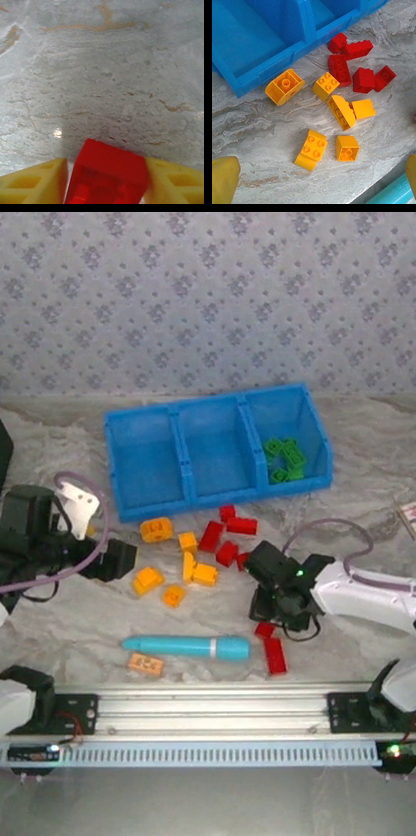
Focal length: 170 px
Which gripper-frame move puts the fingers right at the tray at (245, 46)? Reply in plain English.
145 millimetres to the left, 31 millimetres up and 261 millimetres forward, gripper frame.
